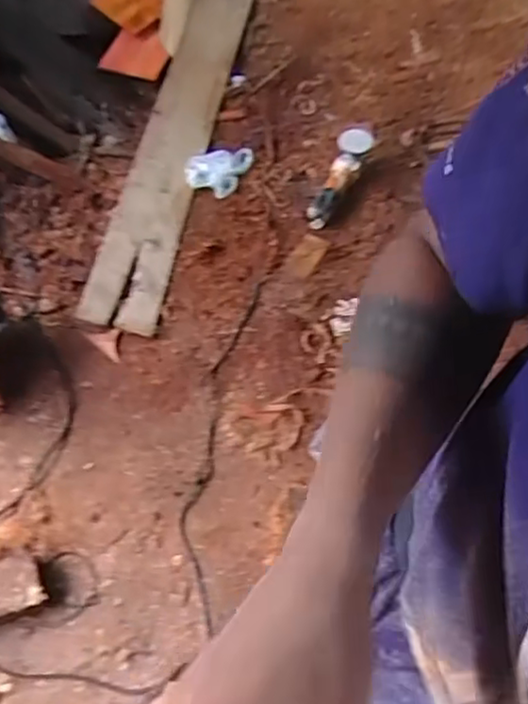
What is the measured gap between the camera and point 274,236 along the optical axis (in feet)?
5.93

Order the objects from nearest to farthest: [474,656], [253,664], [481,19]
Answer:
[253,664] < [474,656] < [481,19]

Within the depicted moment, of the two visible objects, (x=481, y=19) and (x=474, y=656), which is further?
(x=481, y=19)

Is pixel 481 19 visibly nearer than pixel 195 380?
No

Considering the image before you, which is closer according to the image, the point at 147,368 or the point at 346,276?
the point at 147,368

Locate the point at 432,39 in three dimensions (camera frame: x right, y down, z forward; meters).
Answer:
(0.563, -1.049, 2.301)

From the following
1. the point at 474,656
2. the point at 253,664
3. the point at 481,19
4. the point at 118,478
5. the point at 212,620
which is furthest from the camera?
the point at 481,19

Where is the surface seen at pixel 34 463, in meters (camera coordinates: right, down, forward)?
(-0.510, 0.247, 1.453)

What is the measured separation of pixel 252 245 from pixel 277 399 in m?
0.48

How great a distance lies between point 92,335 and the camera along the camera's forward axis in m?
1.57

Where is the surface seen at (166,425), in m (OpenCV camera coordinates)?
(-0.219, 0.165, 1.486)

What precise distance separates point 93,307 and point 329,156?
0.85 meters

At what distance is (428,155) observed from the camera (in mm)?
2023

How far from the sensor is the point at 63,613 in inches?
50.92

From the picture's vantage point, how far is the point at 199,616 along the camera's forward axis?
4.217 feet

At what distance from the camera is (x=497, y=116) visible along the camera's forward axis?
0.978ft

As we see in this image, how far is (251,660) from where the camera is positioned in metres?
0.27

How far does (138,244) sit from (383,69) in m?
1.07

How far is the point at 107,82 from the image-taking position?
2075mm

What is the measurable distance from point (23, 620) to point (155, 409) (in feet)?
1.66

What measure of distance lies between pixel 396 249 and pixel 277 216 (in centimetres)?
145.4

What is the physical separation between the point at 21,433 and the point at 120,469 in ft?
0.81

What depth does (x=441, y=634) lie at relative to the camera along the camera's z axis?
0.39 metres
